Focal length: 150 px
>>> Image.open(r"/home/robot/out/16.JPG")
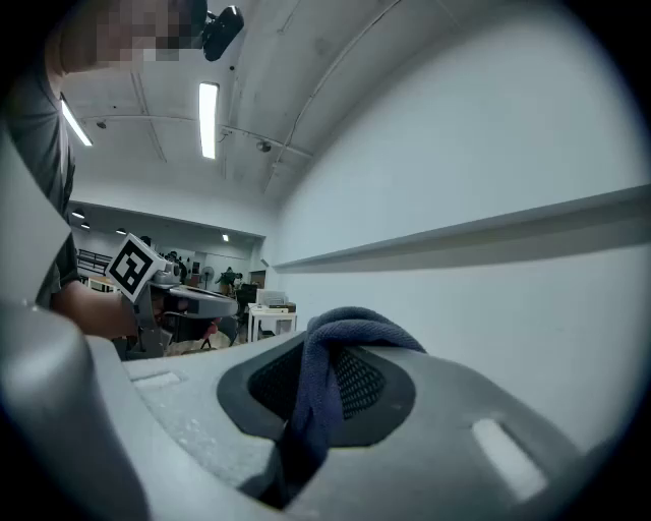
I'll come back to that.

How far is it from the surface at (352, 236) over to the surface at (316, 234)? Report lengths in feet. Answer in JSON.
{"estimate_ft": 2}
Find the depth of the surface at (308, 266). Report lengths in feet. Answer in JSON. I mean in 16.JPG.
{"estimate_ft": 7}
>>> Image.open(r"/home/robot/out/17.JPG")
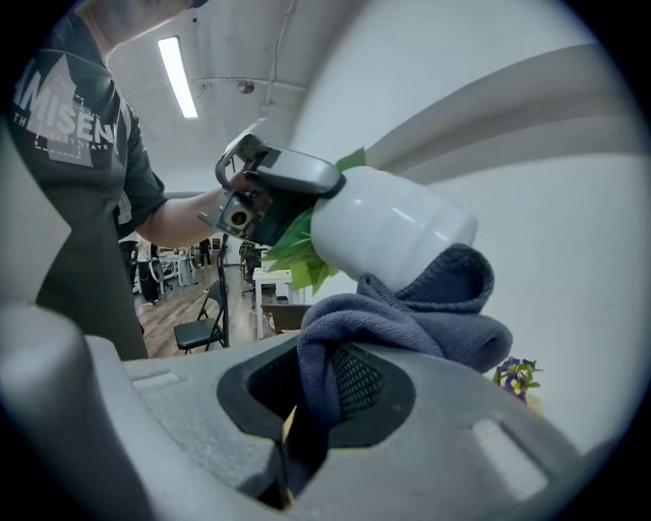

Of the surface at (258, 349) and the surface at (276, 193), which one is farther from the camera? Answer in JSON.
{"estimate": "surface at (276, 193)"}
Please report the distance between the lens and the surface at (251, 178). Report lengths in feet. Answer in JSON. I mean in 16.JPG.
{"estimate_ft": 10}
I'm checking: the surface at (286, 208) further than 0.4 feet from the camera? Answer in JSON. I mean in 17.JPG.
{"estimate": true}
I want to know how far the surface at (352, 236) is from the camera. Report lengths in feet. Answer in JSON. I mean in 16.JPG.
{"estimate_ft": 4}
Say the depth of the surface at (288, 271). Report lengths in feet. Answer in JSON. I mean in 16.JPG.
{"estimate_ft": 9}
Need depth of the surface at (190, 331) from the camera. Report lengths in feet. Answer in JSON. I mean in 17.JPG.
{"estimate_ft": 3}
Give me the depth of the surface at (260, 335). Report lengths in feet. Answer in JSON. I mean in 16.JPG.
{"estimate_ft": 10}
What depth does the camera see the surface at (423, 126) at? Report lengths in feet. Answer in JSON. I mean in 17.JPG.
{"estimate_ft": 1}
